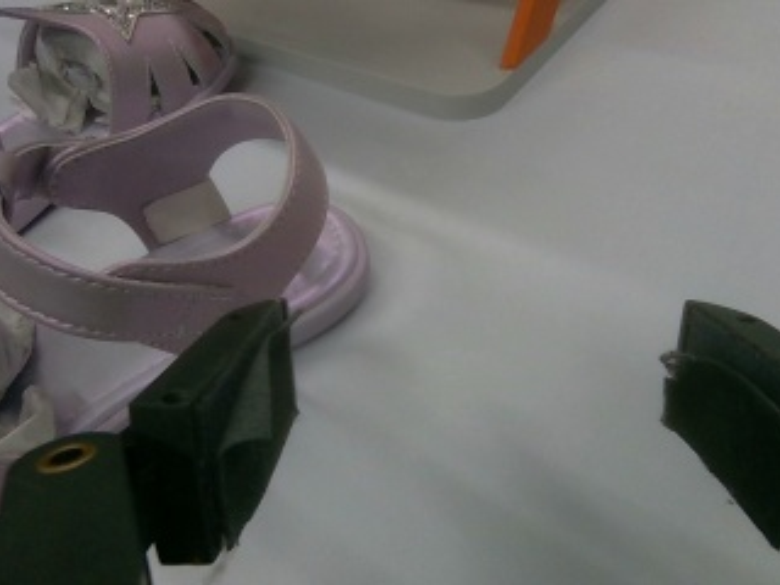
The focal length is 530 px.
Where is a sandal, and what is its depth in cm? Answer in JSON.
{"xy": [227, 262], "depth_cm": 11.7}
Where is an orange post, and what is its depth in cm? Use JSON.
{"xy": [522, 30], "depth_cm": 22.9}
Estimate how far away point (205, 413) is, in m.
0.065
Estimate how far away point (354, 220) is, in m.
0.196
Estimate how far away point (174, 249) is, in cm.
16.9
